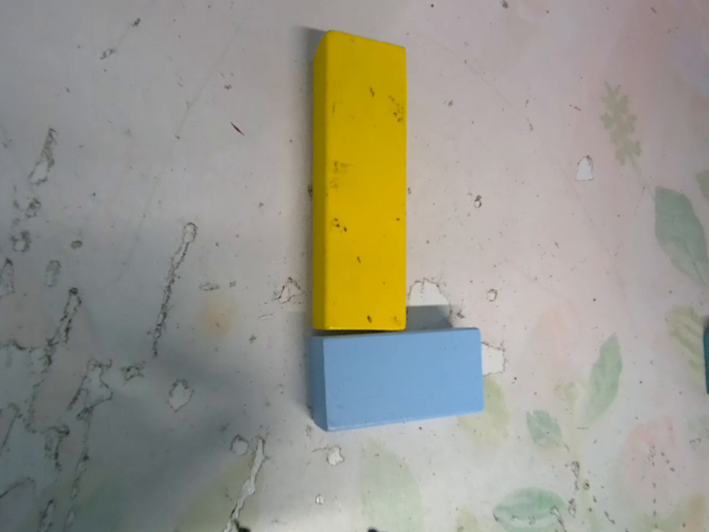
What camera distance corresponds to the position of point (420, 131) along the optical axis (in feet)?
0.53

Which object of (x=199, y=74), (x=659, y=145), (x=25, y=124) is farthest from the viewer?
(x=659, y=145)

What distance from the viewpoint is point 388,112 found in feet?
0.46

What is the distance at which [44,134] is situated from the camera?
0.366 feet

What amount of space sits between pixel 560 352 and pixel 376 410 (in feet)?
0.31

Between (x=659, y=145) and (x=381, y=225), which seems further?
(x=659, y=145)

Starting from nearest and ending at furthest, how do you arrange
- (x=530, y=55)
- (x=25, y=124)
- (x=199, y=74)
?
(x=25, y=124) → (x=199, y=74) → (x=530, y=55)

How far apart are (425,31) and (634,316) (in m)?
0.15

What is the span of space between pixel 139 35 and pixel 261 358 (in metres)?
0.10

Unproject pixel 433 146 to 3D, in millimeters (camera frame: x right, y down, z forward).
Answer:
(29, -42, 162)

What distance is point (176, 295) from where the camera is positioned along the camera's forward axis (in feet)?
0.40

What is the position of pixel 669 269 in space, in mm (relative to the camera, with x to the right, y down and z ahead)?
(147, 3, 208)

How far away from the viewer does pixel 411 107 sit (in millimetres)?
160

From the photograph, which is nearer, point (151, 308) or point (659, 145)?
point (151, 308)

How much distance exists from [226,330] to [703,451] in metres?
0.24

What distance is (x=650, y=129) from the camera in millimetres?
210

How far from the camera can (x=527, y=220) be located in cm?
17.7

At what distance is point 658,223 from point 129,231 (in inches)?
9.01

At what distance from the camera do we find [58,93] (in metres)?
0.11

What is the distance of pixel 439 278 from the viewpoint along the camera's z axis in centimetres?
15.8

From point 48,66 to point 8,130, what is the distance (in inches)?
0.83

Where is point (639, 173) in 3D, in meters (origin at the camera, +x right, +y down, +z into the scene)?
(0.129, -0.038, 0.205)
